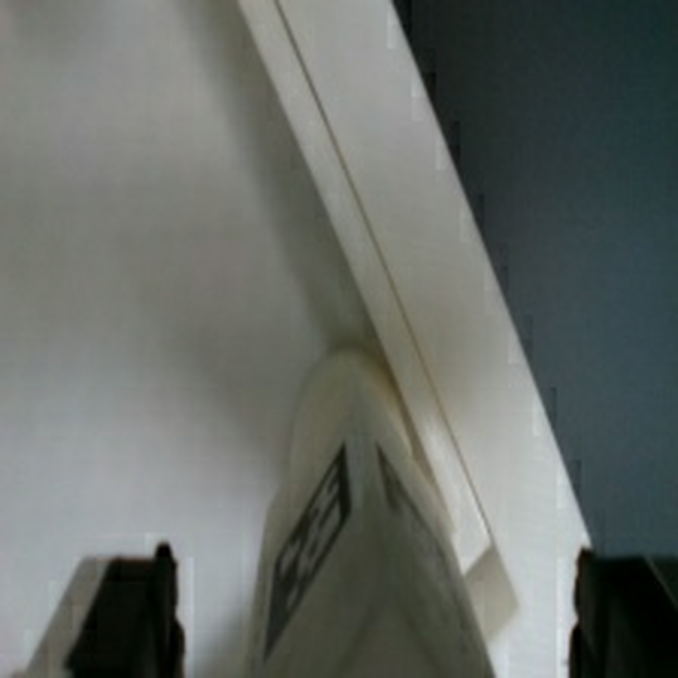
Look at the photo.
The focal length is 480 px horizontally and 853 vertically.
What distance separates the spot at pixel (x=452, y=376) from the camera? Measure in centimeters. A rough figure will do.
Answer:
12 centimeters
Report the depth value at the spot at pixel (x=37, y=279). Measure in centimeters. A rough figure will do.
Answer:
14 centimeters
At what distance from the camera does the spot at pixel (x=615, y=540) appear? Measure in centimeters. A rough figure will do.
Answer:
16 centimeters
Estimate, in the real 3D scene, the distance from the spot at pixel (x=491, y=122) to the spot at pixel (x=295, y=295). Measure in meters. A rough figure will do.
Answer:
0.06 meters
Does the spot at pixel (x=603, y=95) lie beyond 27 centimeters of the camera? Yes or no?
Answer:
No
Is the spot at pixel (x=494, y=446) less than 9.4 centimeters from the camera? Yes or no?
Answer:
No
